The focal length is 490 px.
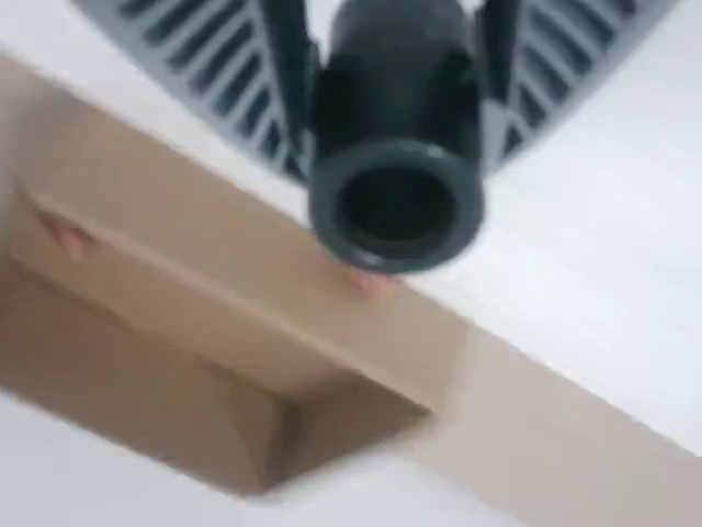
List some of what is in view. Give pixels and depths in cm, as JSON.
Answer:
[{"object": "black sleeve", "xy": [397, 203], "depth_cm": 12.8}]

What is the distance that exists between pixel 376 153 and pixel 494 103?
0.030m

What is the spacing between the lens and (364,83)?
113 mm

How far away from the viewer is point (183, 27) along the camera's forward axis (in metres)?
0.091

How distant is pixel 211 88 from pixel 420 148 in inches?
1.76

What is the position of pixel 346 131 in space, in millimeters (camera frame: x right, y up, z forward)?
(-4, 29, 110)

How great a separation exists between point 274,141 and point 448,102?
4.3 cm

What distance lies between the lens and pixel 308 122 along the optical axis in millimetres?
121

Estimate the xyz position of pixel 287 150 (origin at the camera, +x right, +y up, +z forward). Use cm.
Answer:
(-2.0, 2.9, 12.8)

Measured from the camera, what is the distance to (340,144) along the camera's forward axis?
109 mm

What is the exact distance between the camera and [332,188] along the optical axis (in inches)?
4.44

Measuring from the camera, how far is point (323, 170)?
111 millimetres

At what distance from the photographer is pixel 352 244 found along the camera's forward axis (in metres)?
0.120

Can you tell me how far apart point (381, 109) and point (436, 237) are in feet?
0.110

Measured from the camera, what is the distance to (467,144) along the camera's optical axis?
109 mm
